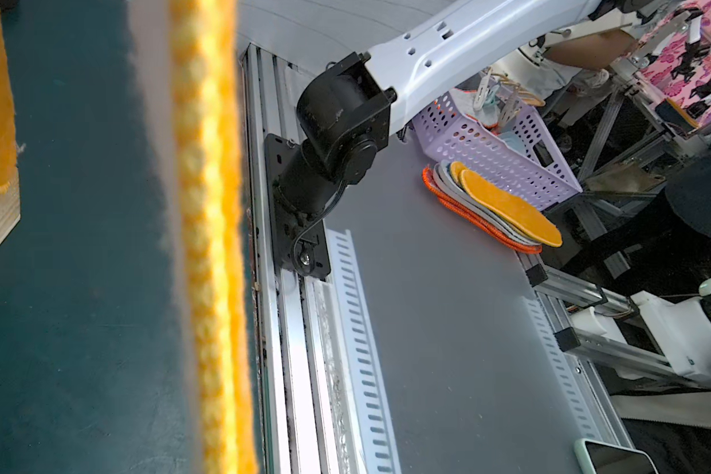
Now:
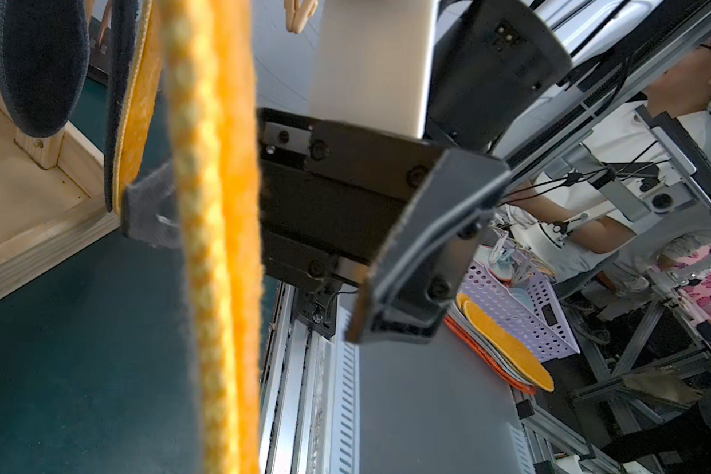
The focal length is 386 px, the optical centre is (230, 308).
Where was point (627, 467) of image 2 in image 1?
[635, 299]
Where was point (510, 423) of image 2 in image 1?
[524, 296]
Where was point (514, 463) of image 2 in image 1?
[536, 340]
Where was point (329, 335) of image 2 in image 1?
[324, 275]
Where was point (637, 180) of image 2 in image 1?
out of view
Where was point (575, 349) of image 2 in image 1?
[577, 188]
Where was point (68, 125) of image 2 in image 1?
out of view
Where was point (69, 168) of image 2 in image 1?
out of view
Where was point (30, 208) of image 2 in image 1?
out of view
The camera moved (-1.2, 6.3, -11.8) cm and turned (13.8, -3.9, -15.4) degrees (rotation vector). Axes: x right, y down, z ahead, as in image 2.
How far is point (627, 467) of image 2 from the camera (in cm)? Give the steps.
Same point in image 1: (635, 299)
Lens distortion: small, but non-square pixels can throw off triangulation
Depth by eye ≈ 72.9 cm
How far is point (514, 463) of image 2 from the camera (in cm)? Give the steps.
Same point in image 1: (536, 340)
Lens distortion: small, but non-square pixels can throw off triangulation
Depth by eye ≈ 60.0 cm
